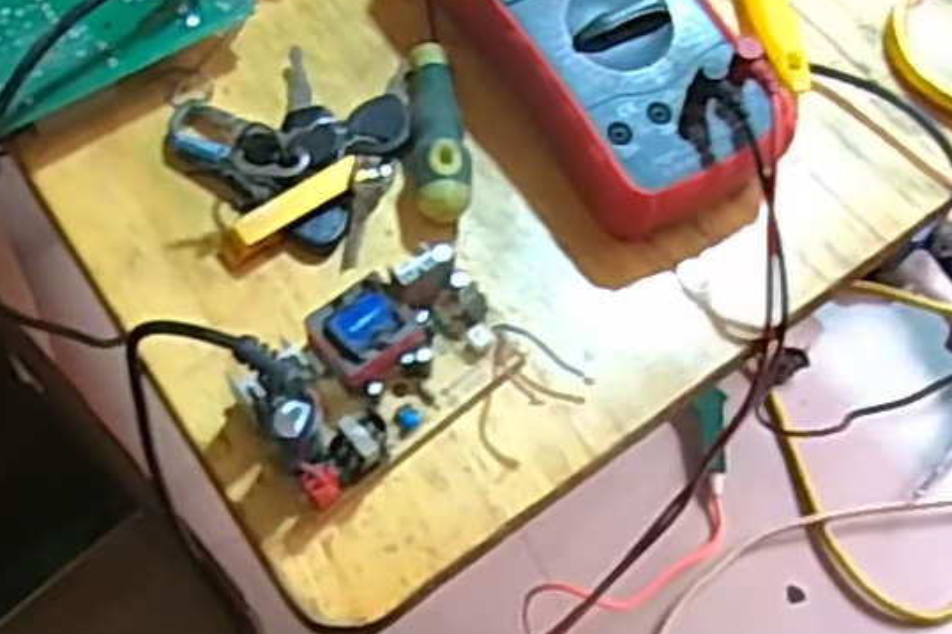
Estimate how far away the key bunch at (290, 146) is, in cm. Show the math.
Opposite edges: (173, 110), (352, 226)
Real size ≈ 8.6 cm
Size in the image = √((352 − 173)² + (226 − 110)²) = 213 px
Focal length ≈ 1130 px
Depth = focal length × real size ÷ size in the image = 1130 × 8.6 ÷ 213 = 45.6 cm
